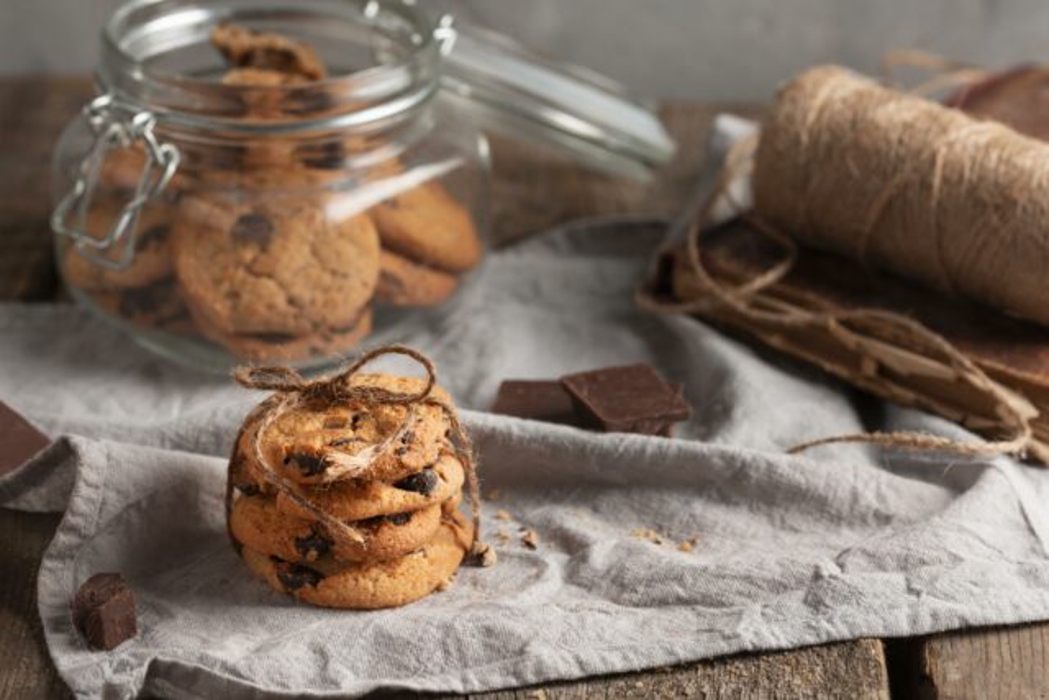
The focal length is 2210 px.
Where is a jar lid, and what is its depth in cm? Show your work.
Pixel: (551, 102)
Endpoints: (436, 31), (669, 158)
Size in pixels = √((669 - 436)² + (158 - 31)²) = 265 px
True size ≈ 10.3 cm
Depth = focal length × true size / size in pixels = 2210 × 10.3 / 265 = 85.9 cm
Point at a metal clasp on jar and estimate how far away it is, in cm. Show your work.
Pixel: (89, 168)
Endpoints: (92, 261), (133, 107)
Size in pixels = √((133 - 92)² + (261 - 107)²) = 159 px
True size ≈ 5.4 cm
Depth = focal length × true size / size in pixels = 2210 × 5.4 / 159 = 75.1 cm
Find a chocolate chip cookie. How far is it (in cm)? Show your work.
Pixel: (369, 576)
Endpoints: (258, 576), (461, 561)
Size in pixels = √((461 - 258)² + (576 - 561)²) = 204 px
True size ≈ 6.0 cm
Depth = focal length × true size / size in pixels = 2210 × 6.0 / 204 = 65.0 cm
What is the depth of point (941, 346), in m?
0.732
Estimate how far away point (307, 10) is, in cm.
81.7
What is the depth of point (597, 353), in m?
0.795
